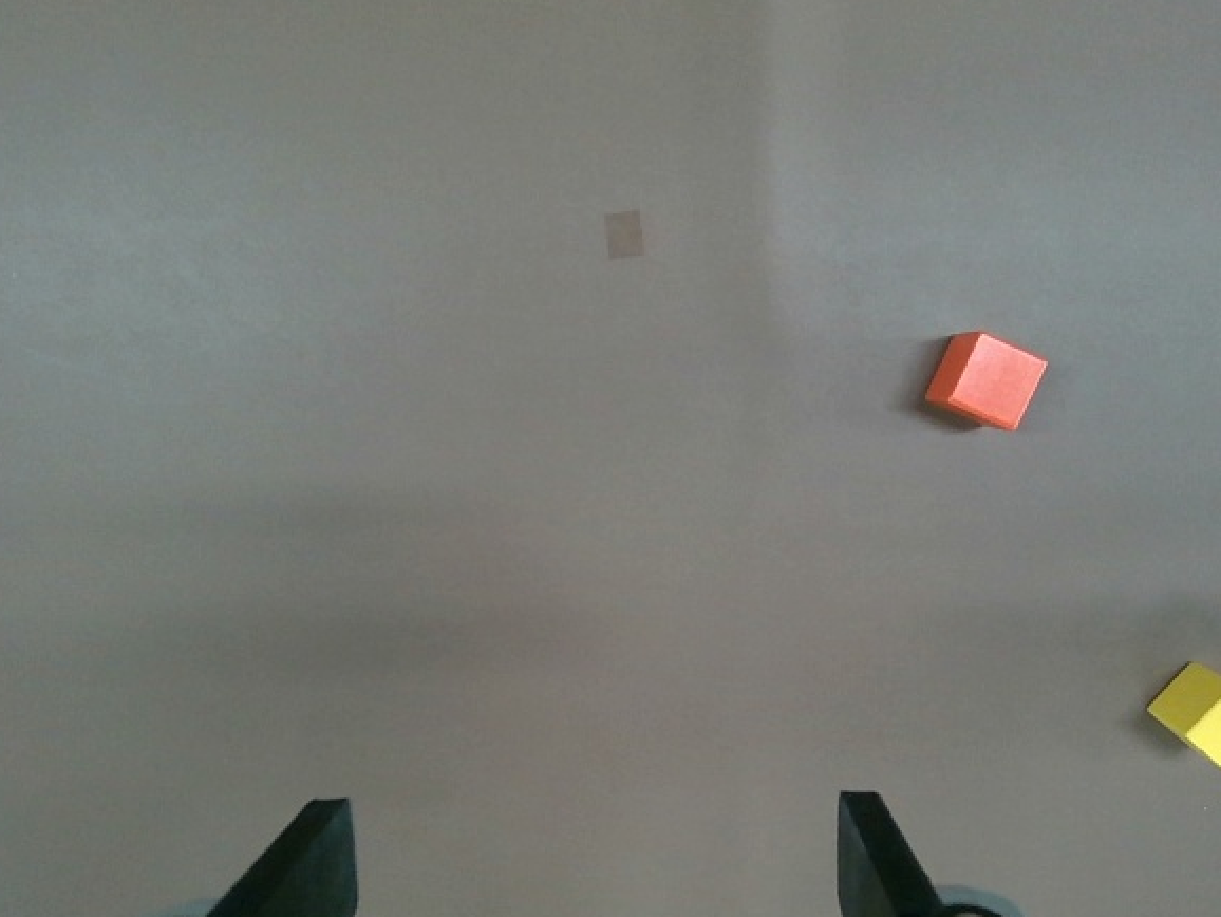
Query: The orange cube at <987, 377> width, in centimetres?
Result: Around 5.9 cm.
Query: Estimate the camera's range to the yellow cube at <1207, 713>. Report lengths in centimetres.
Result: Around 55.6 cm.
